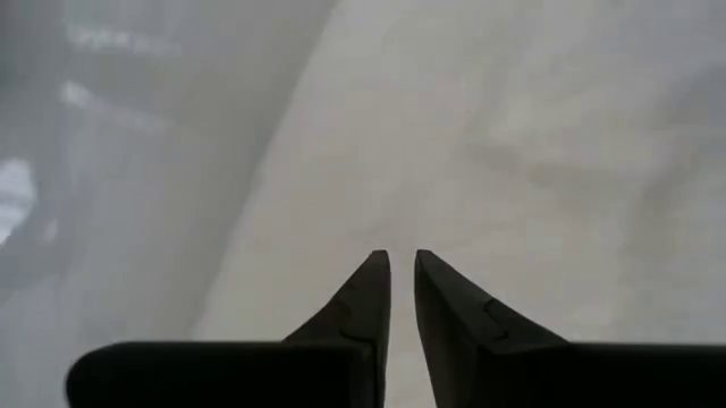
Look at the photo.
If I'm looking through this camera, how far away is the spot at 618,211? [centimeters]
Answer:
17.3 centimeters from the camera.
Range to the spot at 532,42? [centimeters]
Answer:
Approximately 17.2 centimeters.
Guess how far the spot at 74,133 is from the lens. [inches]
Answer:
It's roughly 8.0 inches from the lens.
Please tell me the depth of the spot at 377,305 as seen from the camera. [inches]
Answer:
Maybe 2.7 inches.
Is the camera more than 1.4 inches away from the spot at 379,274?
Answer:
Yes
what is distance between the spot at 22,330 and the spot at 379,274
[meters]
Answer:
Around 0.249 meters.
